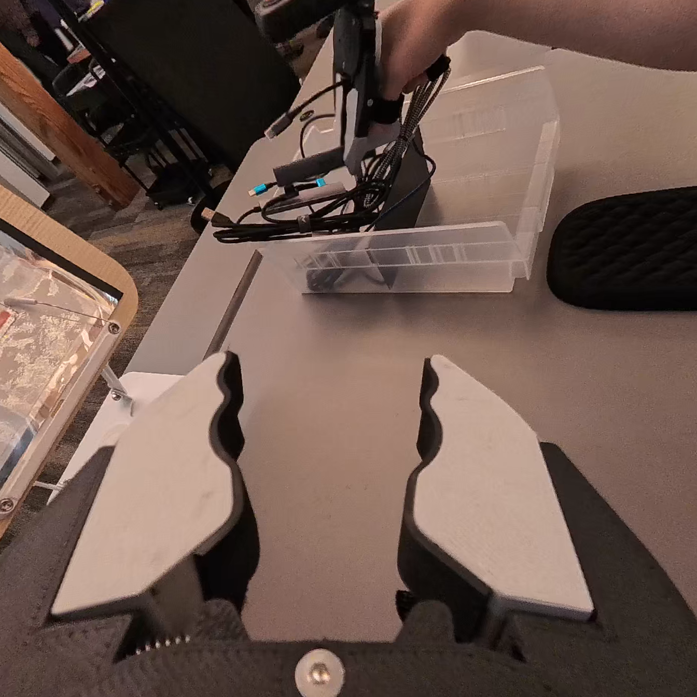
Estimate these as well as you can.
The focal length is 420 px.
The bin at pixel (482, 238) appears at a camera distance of 0.378 m.
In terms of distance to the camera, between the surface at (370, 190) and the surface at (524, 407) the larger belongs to the surface at (370, 190).
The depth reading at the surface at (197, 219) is 2.241 m.
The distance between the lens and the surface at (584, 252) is 0.405 m.
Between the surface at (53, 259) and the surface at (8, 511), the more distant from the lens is the surface at (53, 259).
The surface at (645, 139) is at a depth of 0.480 m.
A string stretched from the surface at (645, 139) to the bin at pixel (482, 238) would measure 0.256 m.
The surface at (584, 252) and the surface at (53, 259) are 0.520 m apart.
